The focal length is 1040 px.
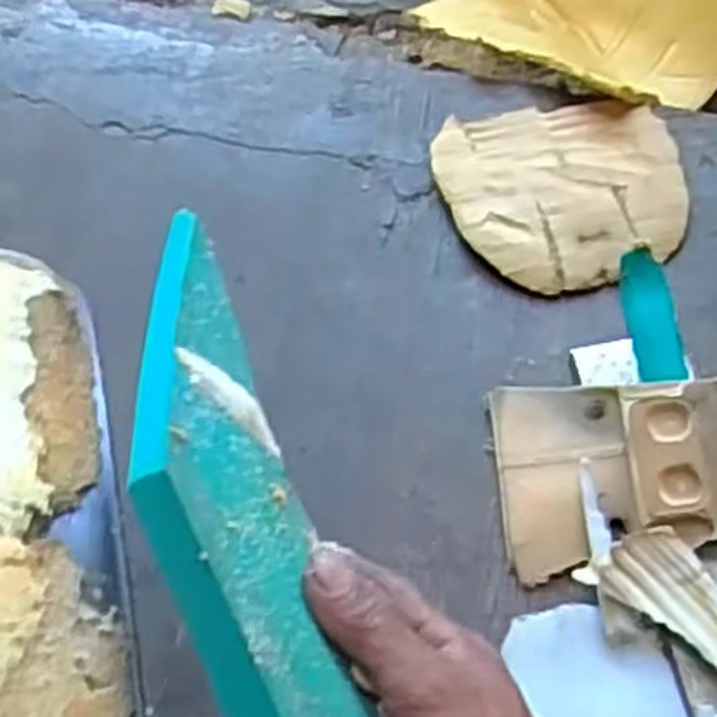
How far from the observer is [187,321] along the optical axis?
43.0 centimetres

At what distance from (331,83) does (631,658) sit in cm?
49.7

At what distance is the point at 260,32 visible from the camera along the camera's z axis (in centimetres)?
105.5

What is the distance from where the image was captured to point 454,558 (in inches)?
24.78

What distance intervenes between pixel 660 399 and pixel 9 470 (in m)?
0.38

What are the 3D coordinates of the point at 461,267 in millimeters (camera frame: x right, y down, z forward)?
(73, -64, 732)

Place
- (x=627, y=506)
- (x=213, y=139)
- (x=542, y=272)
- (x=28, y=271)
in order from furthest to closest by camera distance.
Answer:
(x=213, y=139)
(x=542, y=272)
(x=627, y=506)
(x=28, y=271)

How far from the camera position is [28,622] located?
39.6cm

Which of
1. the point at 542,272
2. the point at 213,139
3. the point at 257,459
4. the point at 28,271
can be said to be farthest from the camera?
the point at 213,139

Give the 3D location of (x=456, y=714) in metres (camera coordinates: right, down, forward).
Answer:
(0.032, 0.118, 0.339)

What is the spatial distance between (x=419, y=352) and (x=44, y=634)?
0.36 meters

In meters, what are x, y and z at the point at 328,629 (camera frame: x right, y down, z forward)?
(-0.010, 0.095, 0.363)

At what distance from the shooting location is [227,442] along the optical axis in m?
0.40

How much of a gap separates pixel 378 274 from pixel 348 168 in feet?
0.32

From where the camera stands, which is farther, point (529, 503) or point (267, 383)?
point (267, 383)

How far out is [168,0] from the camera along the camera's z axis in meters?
1.09

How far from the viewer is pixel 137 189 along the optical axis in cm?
80.0

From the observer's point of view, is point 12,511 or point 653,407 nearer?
point 12,511

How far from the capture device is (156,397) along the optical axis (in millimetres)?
392

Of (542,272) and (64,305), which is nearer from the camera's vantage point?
(64,305)

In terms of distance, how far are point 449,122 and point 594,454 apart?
0.954 ft

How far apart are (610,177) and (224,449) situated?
442 millimetres

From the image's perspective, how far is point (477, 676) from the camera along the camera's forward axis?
369 mm
